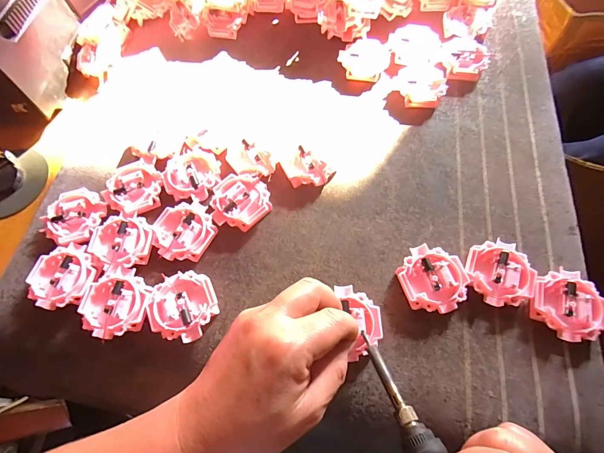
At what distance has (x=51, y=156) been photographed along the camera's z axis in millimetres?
346

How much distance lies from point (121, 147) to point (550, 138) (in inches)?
17.45

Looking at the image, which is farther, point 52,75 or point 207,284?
point 52,75

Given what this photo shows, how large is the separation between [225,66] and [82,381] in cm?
35.2

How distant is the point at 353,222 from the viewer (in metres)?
0.298

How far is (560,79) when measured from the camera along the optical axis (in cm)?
67.7

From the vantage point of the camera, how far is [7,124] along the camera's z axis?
35.0 cm

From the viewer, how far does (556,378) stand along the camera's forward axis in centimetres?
24.1

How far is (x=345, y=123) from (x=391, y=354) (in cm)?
22.8

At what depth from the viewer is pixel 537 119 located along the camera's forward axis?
340 mm

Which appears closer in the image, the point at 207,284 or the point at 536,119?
the point at 207,284

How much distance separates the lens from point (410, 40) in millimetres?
376

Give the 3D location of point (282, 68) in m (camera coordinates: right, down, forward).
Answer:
(-0.023, -0.186, 0.383)

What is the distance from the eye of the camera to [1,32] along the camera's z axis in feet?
1.015

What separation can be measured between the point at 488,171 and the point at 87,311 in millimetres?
378

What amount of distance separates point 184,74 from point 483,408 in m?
0.437

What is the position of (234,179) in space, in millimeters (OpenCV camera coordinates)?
(-63, -44, 303)

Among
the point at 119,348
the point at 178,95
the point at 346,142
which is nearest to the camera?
the point at 119,348

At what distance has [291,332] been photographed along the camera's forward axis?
7.47 inches

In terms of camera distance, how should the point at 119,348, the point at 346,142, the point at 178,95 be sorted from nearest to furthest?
the point at 119,348 < the point at 346,142 < the point at 178,95

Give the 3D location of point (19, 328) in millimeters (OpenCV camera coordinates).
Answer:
(-235, 84, 269)

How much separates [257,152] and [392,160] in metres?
0.135

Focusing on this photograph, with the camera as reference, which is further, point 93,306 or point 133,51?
point 133,51
